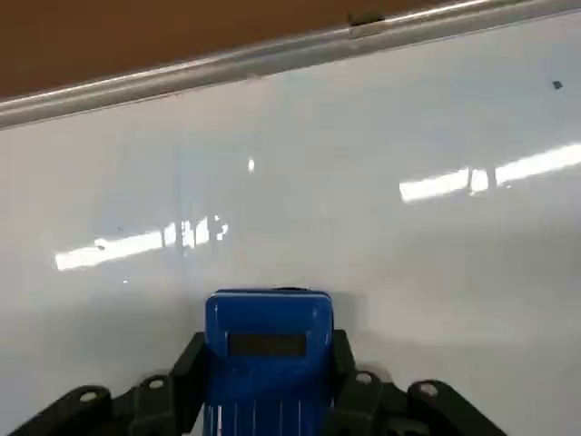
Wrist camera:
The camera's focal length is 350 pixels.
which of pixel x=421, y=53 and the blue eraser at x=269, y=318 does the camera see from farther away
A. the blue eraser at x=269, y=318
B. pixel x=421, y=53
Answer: B.
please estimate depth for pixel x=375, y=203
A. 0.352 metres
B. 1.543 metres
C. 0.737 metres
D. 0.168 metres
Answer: D.
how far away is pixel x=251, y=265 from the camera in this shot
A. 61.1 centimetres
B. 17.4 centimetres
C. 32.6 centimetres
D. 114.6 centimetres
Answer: B.
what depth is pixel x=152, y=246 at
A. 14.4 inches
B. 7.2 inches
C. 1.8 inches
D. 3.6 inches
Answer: B.
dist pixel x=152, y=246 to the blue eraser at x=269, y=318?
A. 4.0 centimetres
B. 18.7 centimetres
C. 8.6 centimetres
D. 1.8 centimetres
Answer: C.
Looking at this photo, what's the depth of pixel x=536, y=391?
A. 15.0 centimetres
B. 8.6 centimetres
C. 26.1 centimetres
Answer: A.
